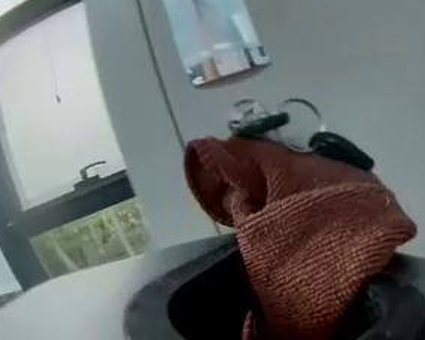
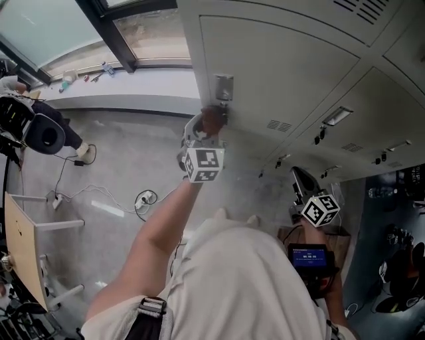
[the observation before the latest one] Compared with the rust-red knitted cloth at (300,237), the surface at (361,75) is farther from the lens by 0.034 meters.
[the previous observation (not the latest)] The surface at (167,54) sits 0.105 meters from the camera.
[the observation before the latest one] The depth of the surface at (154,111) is 0.109 meters.
